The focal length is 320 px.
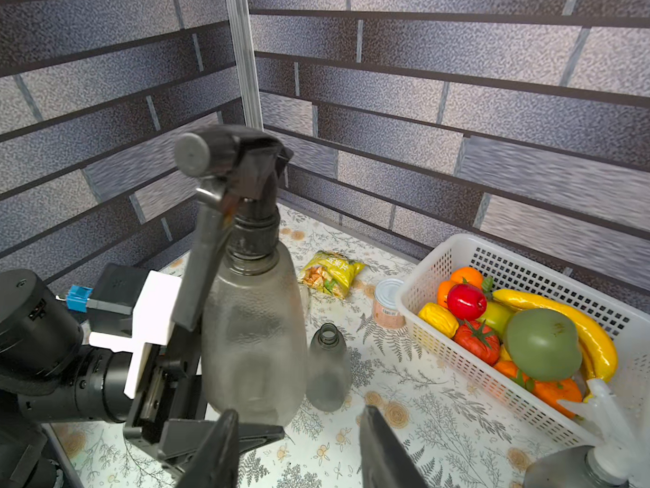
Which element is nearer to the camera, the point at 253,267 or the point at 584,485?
the point at 253,267

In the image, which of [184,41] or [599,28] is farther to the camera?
[184,41]

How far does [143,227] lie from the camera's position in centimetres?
75.2

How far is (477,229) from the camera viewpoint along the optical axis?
28.02 inches

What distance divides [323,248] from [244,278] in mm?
675

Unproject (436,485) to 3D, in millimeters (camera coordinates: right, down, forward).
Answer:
(155, 317, 465)

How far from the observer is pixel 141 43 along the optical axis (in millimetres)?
611

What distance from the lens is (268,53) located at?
0.79 meters

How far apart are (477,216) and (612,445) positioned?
43.0 centimetres

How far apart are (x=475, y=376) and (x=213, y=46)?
84.7 centimetres

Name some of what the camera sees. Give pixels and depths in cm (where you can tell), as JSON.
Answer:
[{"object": "black spray nozzle", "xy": [231, 159]}, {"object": "whitish nozzle", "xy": [605, 410], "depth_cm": 34.9}]

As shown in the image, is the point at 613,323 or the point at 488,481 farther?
the point at 613,323

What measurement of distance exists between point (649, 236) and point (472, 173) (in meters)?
0.27

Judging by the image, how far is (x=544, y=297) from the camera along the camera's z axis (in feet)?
2.11

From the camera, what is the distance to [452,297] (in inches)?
23.47

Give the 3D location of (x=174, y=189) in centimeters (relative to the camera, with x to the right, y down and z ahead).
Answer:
(-39.1, -13.2, 79.0)

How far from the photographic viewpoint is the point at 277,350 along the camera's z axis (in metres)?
0.19

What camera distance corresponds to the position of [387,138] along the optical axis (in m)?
0.72
